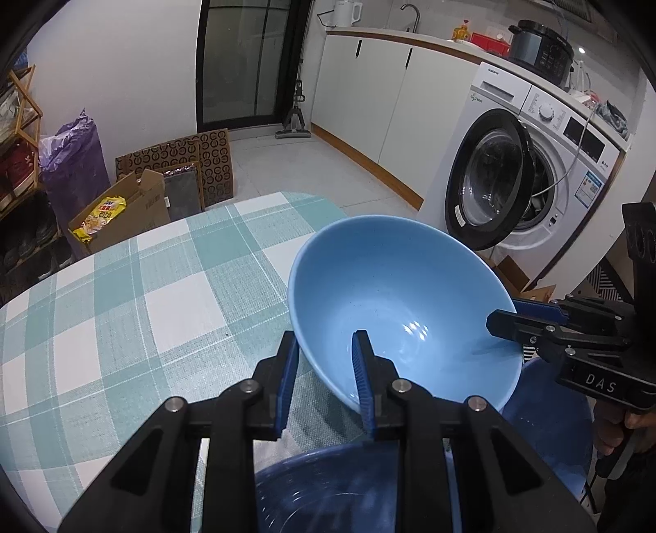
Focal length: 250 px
At which pixel can you see a checked tablecloth, and how far away, in cm? Don't guess: give "None" if it isn't shown.
x=135, y=295, 22 cm
Where in the image can you see a large light blue bowl? Don't guess: give "None" if it isn't shown.
x=402, y=304
